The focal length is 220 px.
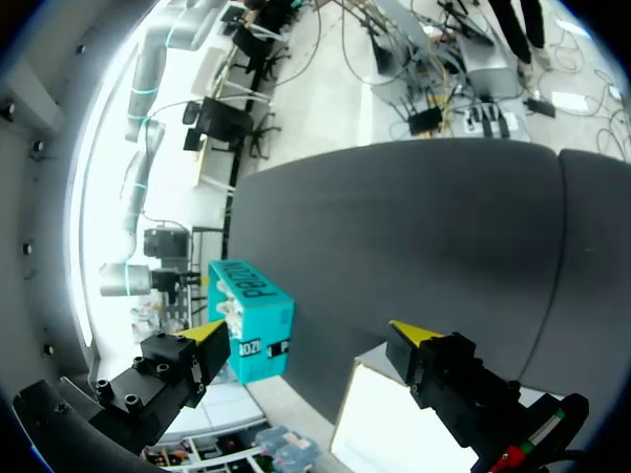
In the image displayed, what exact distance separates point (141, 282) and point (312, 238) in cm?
51.9

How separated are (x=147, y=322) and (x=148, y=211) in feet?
5.60

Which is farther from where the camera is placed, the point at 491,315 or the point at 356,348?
the point at 356,348

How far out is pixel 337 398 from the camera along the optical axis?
44.6 cm

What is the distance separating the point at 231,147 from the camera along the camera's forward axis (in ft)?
8.05

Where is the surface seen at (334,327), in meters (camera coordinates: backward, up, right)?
(-0.481, -0.211, 0.044)

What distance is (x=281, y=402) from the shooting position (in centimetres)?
201.3

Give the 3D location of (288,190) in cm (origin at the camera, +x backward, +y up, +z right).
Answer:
(-66.6, 14.2, -8.3)

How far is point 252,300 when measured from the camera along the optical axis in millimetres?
555

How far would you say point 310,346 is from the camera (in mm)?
543

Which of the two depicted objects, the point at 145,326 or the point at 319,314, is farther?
the point at 145,326

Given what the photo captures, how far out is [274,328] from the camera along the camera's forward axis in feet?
1.88

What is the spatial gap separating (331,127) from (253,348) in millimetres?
1705

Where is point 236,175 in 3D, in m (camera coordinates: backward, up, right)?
(-3.257, 0.967, -1.236)

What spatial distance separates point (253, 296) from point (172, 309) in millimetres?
2707

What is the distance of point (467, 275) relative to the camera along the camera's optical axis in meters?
0.27

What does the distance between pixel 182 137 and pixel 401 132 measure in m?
2.94

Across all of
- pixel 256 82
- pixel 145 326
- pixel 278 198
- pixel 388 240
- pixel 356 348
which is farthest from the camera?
pixel 256 82

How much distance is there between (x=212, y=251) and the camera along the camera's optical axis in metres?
3.15

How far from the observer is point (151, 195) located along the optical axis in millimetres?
2413

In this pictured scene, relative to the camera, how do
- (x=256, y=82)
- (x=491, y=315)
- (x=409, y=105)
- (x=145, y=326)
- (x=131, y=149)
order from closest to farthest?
(x=491, y=315) → (x=409, y=105) → (x=131, y=149) → (x=145, y=326) → (x=256, y=82)

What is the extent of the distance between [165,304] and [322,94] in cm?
312.7

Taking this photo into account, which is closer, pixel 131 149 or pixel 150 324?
pixel 131 149
